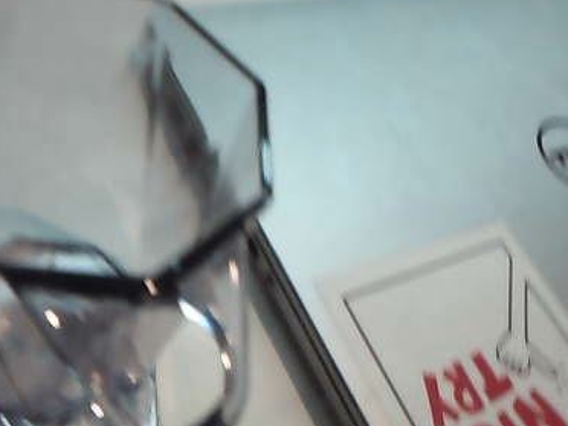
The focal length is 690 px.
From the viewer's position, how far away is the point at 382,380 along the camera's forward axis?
21.5 cm

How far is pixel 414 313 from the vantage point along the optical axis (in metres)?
0.234

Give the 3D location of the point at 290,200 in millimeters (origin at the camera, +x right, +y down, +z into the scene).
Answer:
(2, -4, 244)

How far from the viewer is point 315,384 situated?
230mm

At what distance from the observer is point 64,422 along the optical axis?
191 mm

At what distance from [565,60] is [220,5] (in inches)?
7.02

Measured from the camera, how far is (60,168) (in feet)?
0.801

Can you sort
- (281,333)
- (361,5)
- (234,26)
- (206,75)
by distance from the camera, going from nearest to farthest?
1. (206,75)
2. (281,333)
3. (234,26)
4. (361,5)

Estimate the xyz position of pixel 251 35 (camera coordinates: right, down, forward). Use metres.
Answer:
(-0.013, -0.072, 0.285)

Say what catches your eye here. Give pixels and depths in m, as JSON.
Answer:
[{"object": "flat silver-grey closed laptop", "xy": [507, 214], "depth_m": 0.275}]

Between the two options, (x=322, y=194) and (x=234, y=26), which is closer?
(x=322, y=194)

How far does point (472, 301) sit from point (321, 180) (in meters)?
0.069

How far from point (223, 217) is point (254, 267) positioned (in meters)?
0.106

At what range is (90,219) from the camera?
0.237 meters

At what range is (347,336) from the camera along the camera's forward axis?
0.722 ft

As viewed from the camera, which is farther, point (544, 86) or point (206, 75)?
point (544, 86)

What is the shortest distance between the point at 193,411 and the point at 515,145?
0.590 ft

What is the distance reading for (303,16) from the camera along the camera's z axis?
303mm
